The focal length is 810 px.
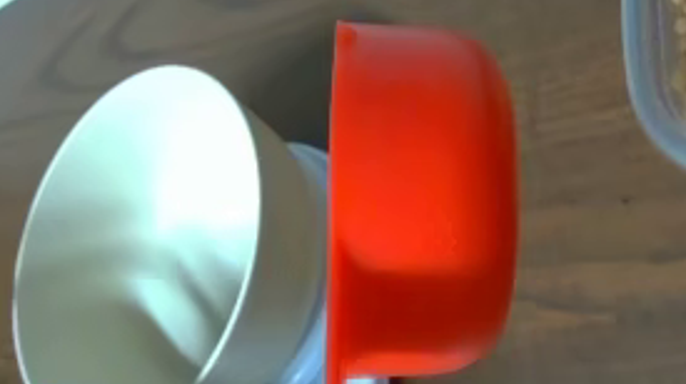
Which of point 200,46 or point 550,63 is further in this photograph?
point 200,46

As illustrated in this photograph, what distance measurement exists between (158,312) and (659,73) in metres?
0.27

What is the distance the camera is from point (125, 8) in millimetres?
603

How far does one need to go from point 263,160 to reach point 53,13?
0.43 m

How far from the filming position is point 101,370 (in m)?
0.39

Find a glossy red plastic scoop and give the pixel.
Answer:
(427, 198)

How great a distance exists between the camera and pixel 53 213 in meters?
0.41

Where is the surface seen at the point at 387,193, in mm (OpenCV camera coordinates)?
(5, 0, 94)

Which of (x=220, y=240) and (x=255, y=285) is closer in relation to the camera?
(x=255, y=285)

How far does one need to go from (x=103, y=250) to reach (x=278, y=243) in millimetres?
149

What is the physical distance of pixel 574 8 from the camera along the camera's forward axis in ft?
1.19

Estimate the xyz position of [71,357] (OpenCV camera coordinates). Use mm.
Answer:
(-132, 80, 385)

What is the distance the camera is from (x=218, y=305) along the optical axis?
39.8 centimetres

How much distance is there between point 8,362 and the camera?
569mm

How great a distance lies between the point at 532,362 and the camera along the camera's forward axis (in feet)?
1.07

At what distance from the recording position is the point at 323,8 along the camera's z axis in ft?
1.53

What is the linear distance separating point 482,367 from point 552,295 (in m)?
0.04

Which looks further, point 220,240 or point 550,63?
point 220,240
